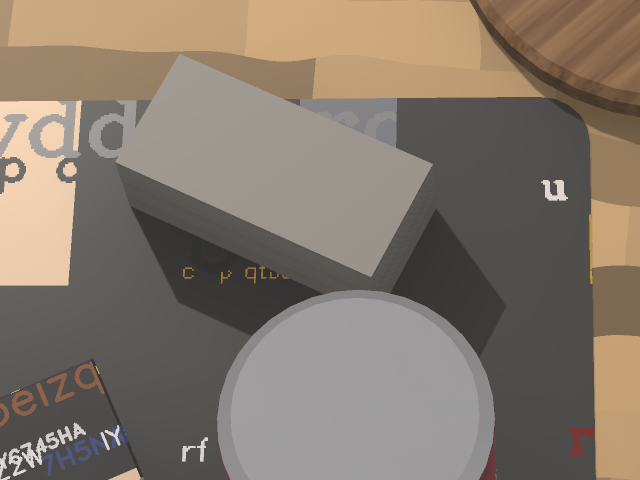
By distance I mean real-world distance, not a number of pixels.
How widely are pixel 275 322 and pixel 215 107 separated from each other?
13.1cm

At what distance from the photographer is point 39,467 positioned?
0.71m

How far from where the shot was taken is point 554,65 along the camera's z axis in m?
0.81

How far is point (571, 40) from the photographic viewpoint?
2.677 ft

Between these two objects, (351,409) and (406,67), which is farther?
(406,67)

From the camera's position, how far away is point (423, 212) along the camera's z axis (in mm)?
796

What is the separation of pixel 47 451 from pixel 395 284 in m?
0.14

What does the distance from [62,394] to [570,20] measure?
0.22 meters

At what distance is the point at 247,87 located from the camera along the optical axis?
0.80 metres

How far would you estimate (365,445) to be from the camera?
2.178 feet

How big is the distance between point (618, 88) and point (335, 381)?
0.18 meters

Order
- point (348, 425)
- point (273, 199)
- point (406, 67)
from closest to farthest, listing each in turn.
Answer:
1. point (348, 425)
2. point (273, 199)
3. point (406, 67)

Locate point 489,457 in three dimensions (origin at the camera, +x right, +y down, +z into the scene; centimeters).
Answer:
(4.5, 5.7, 66.7)

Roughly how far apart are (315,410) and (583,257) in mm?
161

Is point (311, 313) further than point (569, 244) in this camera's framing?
No

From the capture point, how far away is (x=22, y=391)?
2.376 ft

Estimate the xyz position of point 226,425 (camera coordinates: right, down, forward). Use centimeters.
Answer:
(-2.5, 4.9, 67.0)

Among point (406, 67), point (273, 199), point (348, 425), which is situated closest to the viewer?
point (348, 425)

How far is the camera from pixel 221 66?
2.747 feet

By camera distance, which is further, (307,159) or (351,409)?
(307,159)

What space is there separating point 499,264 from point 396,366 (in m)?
0.14

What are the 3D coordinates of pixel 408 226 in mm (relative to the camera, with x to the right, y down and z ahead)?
(28, -4, 785)

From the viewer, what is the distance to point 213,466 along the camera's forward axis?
0.78 meters
